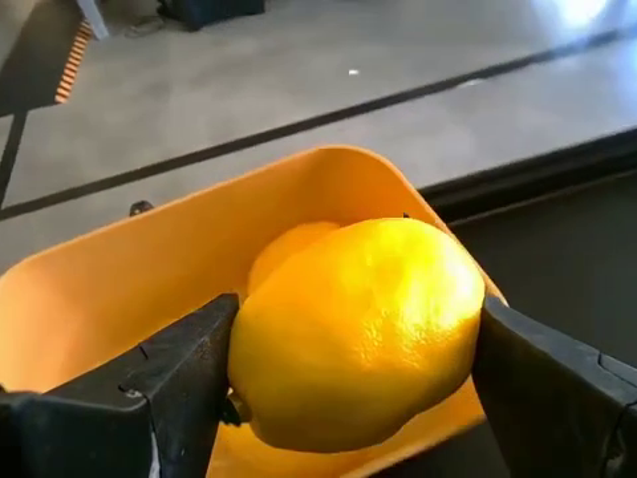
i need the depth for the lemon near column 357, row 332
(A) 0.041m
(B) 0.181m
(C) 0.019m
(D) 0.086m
(D) 0.086m

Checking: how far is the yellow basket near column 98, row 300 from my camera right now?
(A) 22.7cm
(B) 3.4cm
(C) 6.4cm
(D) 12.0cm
(A) 22.7cm

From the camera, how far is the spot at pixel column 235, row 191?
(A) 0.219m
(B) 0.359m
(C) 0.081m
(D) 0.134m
(A) 0.219m

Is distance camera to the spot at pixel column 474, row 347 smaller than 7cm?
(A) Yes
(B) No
(B) No

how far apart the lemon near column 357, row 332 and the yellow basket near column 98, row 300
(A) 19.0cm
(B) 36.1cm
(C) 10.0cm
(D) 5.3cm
(A) 19.0cm

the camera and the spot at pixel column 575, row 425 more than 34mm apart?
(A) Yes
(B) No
(A) Yes

